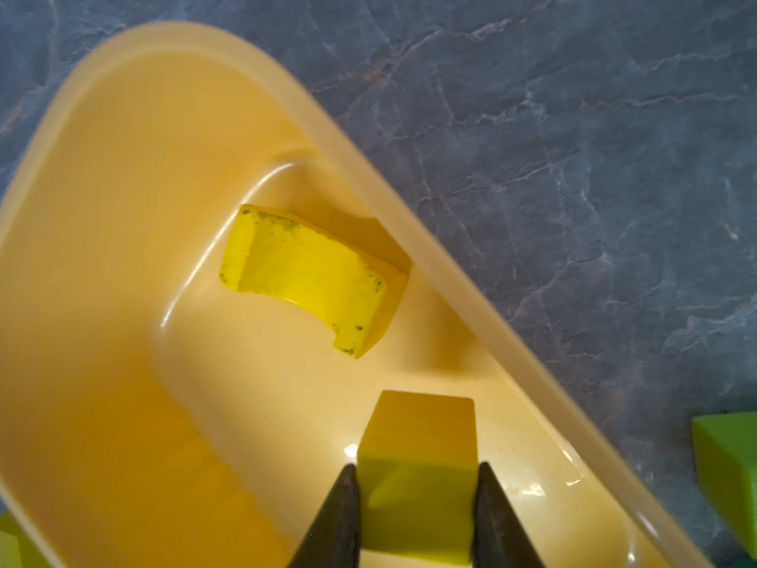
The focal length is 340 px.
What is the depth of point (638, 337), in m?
0.122
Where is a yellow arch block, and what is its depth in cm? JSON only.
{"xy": [302, 273], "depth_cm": 11.6}
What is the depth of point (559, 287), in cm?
12.5
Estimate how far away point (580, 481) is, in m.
0.129
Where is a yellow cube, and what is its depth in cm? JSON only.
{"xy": [420, 429], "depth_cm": 8.8}
